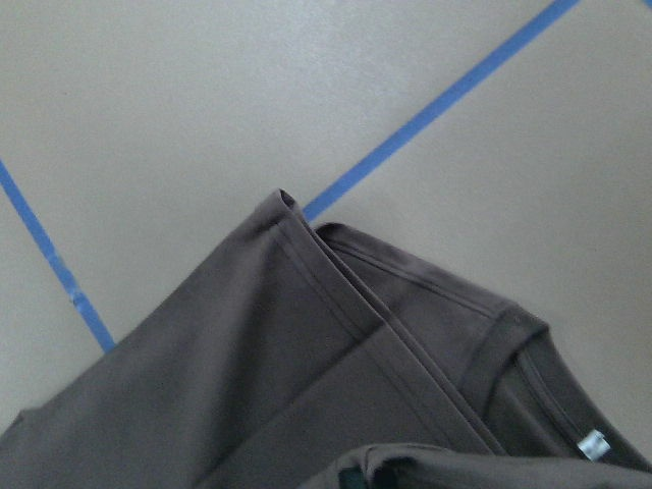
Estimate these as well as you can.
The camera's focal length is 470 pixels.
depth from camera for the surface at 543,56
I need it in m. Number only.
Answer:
0.281
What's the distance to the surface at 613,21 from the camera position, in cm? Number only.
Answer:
27.6
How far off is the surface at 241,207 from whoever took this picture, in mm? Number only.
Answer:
304
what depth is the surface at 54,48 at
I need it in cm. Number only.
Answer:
35.2
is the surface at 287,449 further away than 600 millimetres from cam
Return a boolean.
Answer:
false
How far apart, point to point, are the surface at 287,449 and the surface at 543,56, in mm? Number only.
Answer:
280
